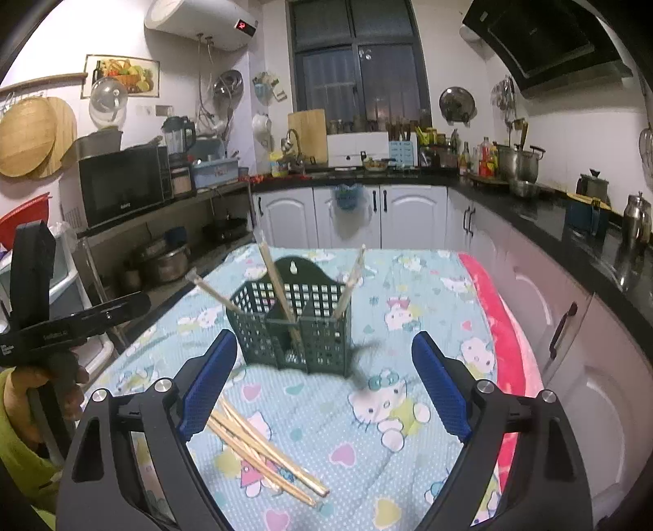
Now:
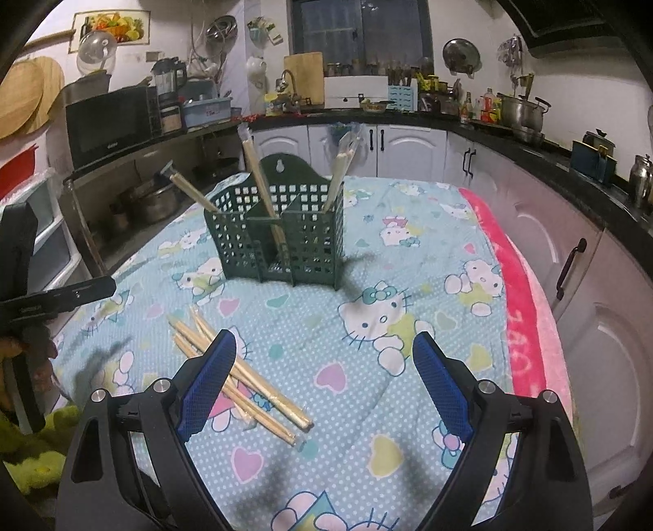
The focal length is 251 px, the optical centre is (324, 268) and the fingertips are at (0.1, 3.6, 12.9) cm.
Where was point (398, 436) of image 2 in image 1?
[397, 498]
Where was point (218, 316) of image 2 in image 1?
[243, 401]
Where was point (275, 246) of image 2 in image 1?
[291, 339]
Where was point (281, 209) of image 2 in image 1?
[296, 309]
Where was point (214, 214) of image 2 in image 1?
[235, 313]
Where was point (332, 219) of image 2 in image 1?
[342, 323]
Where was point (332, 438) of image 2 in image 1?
[344, 501]
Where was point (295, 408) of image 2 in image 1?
[314, 479]
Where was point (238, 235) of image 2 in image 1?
[258, 331]
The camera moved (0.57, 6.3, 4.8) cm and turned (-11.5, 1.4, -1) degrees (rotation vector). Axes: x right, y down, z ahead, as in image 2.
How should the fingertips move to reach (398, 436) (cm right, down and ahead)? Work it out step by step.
In image 1: (397, 498)
Lens distortion: too large to triangulate
Depth: about 16.8 cm
Right of the camera: about 6.2 cm
Down from the camera: about 14.0 cm
Offset = (right, down, depth) - fingertips = (6.2, 14.0, 16.8) - (0.1, 3.6, 12.9) = (6.1, 10.4, 3.9) cm
Between the fingers? no
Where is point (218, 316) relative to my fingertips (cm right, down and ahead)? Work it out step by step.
In image 1: (243, 401)
Lens distortion: too large to triangulate
Depth: about 29.4 cm
Right of the camera: about -13.4 cm
Down from the camera: about 6.2 cm
Offset = (right, down, depth) - fingertips = (-13.4, 6.2, 29.4) - (0.1, 3.6, 12.9) = (-13.5, 2.6, 16.5) cm
Between the fingers? no
